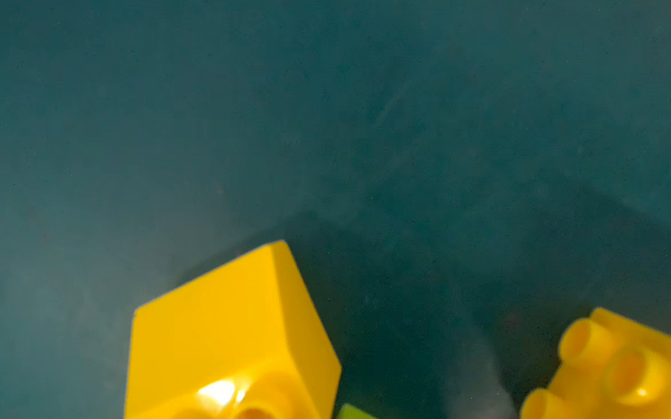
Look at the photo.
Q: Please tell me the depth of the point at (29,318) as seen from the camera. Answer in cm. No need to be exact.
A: Depth: 9 centimetres.
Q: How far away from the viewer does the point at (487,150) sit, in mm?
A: I'd estimate 83 millimetres.
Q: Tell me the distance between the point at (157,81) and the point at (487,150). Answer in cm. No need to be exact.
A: Roughly 7 centimetres.
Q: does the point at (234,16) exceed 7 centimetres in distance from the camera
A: Yep
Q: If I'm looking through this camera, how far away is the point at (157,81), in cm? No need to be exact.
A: About 9 centimetres.
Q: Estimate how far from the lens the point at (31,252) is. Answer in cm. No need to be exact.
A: Looks like 9 centimetres.
